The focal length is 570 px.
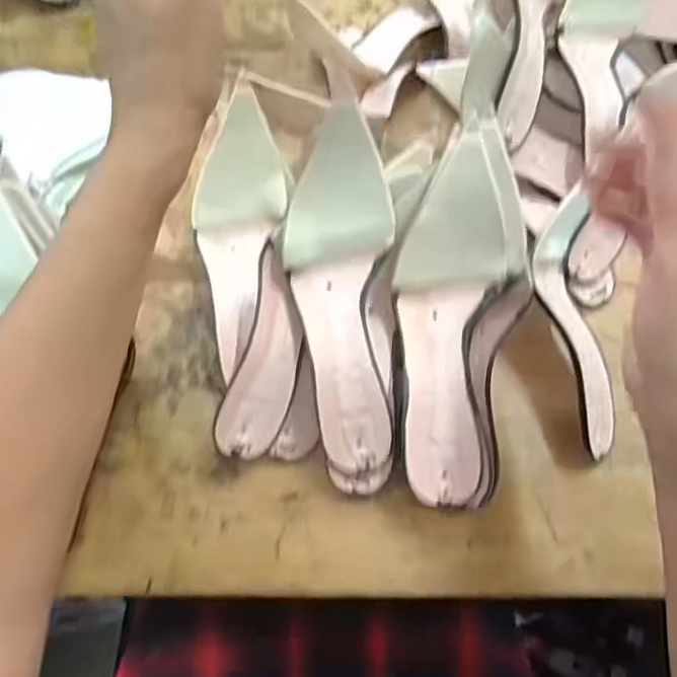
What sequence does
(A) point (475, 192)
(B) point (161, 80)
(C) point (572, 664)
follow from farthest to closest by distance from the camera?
(C) point (572, 664), (A) point (475, 192), (B) point (161, 80)

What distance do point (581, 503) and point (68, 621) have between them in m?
0.91

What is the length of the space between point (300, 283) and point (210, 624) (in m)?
0.30

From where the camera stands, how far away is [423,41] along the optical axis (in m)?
0.56

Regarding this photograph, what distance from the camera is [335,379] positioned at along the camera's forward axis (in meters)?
0.39

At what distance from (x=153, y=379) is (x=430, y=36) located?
415 millimetres

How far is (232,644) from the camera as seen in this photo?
484mm

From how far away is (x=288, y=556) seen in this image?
39.5 centimetres

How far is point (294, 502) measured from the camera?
410 millimetres

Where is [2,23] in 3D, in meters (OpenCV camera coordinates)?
(-0.338, -0.316, 0.577)

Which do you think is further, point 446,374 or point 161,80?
point 446,374

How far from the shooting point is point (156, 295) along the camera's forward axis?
47.1cm

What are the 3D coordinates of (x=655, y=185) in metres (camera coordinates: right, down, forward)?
(0.136, -0.066, 0.247)

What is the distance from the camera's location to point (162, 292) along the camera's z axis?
472mm

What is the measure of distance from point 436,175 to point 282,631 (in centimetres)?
39.5

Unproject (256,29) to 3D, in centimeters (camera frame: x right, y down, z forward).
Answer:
(-8.3, -31.4, 58.3)

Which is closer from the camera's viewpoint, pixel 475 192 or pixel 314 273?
pixel 475 192

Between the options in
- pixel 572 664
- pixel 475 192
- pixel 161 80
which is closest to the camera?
pixel 161 80

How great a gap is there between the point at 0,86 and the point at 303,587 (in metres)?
0.49

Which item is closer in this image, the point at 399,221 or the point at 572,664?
the point at 399,221

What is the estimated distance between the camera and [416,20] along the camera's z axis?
1.832 feet

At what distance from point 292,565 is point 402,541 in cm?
7.8

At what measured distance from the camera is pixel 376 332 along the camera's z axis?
417mm
